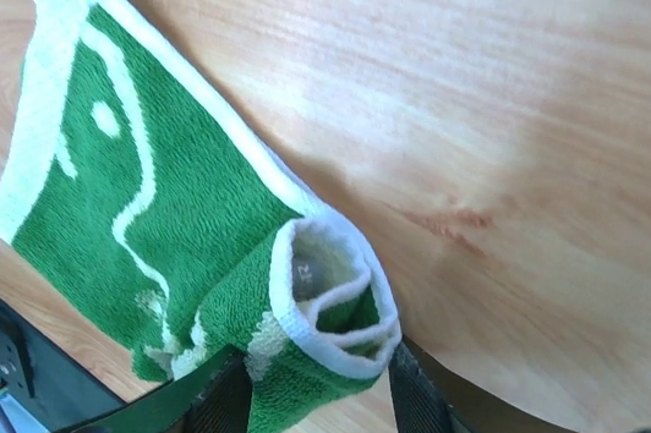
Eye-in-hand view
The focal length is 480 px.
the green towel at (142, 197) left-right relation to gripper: Left.
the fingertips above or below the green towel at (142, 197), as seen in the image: Below.
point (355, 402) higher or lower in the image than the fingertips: Lower.
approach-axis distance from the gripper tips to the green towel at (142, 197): 48 millimetres.
